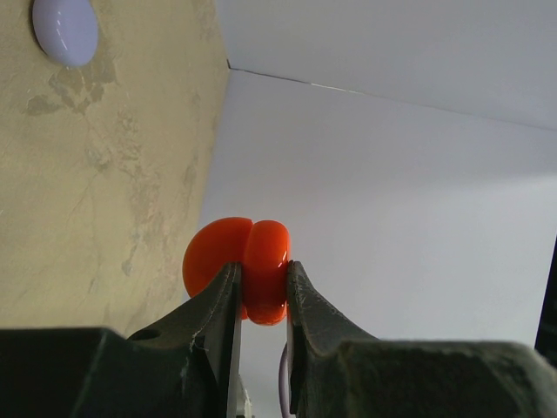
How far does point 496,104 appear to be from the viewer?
31.80 inches

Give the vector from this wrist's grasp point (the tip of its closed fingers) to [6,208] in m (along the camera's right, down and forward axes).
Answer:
(-0.170, -0.027, 0.068)

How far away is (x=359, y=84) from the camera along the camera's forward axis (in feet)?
2.729

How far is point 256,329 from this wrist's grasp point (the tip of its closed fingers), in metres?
0.692

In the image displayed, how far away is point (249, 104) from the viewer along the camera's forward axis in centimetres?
85.3

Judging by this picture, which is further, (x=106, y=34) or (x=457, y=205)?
(x=457, y=205)

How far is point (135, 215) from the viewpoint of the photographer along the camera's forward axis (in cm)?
42.2

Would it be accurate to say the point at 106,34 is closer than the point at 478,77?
Yes

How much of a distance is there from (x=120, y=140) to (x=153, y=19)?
0.469 feet

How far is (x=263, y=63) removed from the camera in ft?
2.653

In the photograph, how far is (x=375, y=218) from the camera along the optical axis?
33.03 inches

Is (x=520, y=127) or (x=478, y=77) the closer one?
(x=478, y=77)

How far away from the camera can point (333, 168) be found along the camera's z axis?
84.6cm

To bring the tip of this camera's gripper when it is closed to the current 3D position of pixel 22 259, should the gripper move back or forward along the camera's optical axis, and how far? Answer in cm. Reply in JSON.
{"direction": "forward", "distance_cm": 9.0}

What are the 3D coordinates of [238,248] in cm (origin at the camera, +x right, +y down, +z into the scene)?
(-2.1, 1.7, 15.6)

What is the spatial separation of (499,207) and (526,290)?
219 mm

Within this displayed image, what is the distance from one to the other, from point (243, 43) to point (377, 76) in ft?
1.026

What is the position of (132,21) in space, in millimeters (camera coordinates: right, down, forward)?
(-148, -187, 329)

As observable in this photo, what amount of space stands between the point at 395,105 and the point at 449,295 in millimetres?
499

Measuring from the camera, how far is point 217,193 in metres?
0.823

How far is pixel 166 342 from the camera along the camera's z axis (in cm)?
6.6

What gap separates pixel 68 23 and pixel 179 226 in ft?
1.484

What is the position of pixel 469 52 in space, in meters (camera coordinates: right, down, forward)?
(0.357, -0.304, 0.640)

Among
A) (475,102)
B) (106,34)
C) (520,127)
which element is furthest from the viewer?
(520,127)

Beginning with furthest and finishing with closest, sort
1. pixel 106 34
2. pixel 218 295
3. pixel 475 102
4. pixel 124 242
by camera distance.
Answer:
pixel 475 102
pixel 124 242
pixel 106 34
pixel 218 295

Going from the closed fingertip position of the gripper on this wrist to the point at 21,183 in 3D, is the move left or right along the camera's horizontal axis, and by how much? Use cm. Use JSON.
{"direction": "left", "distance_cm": 16.8}

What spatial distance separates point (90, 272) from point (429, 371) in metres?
0.372
